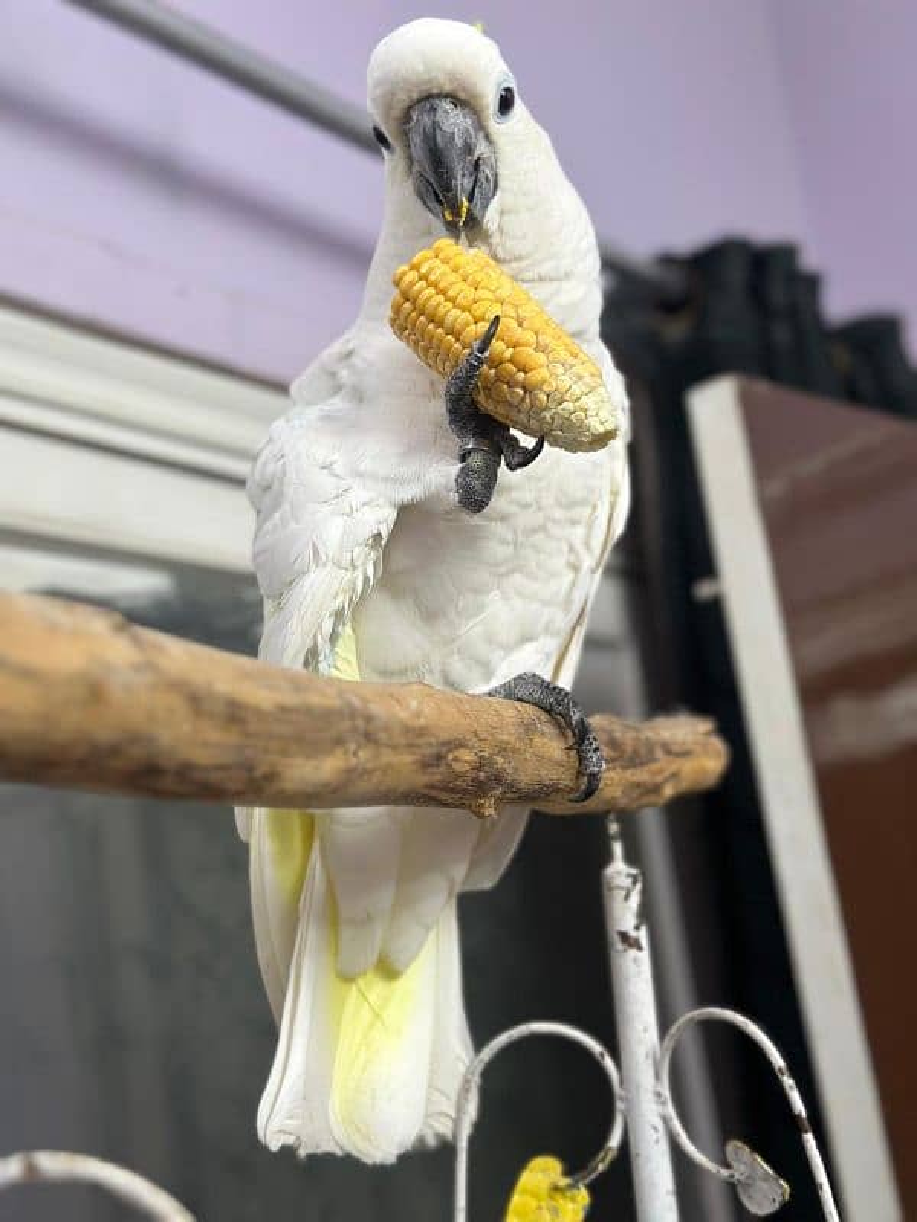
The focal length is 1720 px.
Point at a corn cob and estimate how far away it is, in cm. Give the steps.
Position in the image: (517, 350)
Edge pixels: (405, 265), (610, 440)
Span in the image = sqrt((610 - 405)^2 + (440 - 265)^2) = 270 px
Actual span ≈ 9.0 cm
Depth = focal length * actual span / span in the image = 1720 * 9.0 / 270 = 57.3 cm
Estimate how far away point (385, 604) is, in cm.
66.3
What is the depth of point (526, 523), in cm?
65.9
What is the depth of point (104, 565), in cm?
80.7
